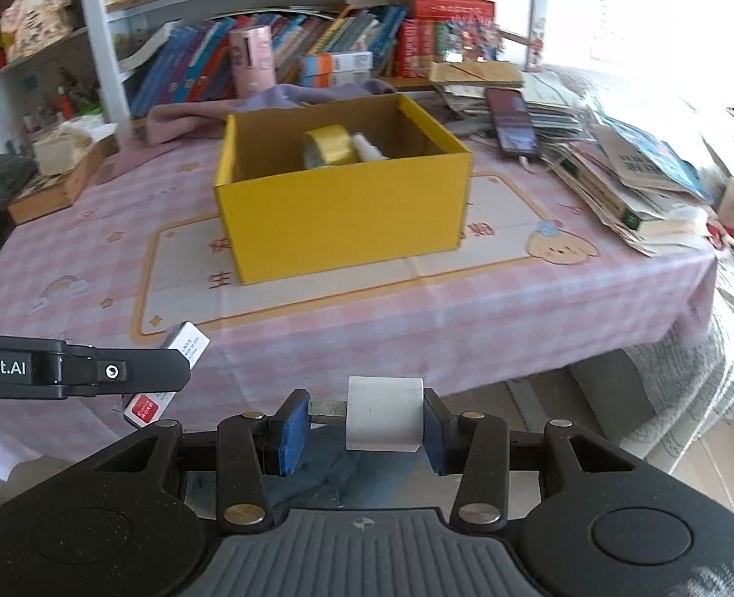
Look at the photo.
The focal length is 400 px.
From the viewpoint of this photo, the surface at (240, 19) is 67.5 cm away.
In this image, the depth of the surface at (110, 371) is roughly 15.6 cm.
The surface at (103, 265) appears at a camera distance of 43.9 cm.
In camera coordinates, the surface at (460, 114) has a depth of 68.3 cm.
The surface at (88, 329) has a depth from the camera of 36.2 cm.
The depth of the surface at (697, 244) is 46.1 cm.
